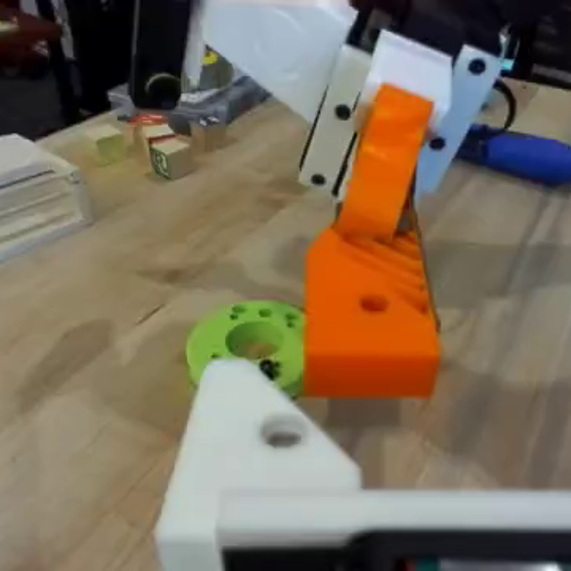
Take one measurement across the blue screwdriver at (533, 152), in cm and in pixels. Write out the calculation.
True size ≈ 4.5 cm
Edges: (526, 177), (538, 136)
Size in the image = √((538 - 526)² + (177 - 136)²) = 43 px
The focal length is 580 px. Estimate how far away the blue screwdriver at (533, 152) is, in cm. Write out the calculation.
Distance from the camera = focal length × true size / size in the image = 580 × 4.5 / 43 = 60.7 cm
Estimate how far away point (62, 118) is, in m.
2.649
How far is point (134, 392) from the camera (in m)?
0.367
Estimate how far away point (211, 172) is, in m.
0.614
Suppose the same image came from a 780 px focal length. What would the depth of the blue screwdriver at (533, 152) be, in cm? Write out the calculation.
Distance from the camera = focal length × true size / size in the image = 780 × 4.5 / 43 = 81.6 cm
